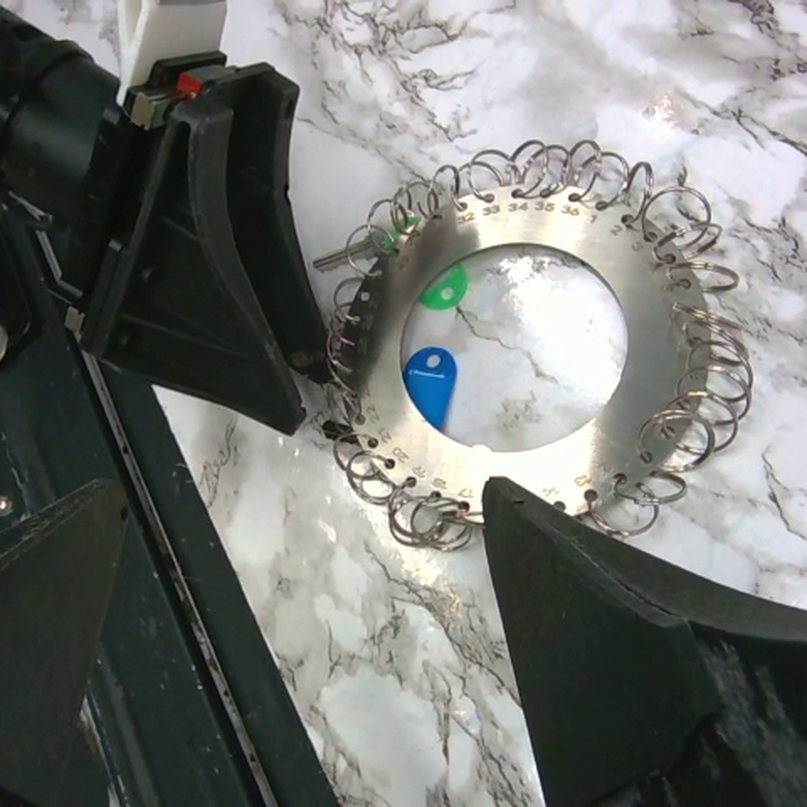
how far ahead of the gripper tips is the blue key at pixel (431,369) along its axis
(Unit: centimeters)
10.9 centimeters from the fingertips.
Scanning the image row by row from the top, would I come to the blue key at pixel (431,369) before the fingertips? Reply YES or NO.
YES.
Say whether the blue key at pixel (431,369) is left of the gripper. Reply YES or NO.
NO
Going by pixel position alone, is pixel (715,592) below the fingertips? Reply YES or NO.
YES.
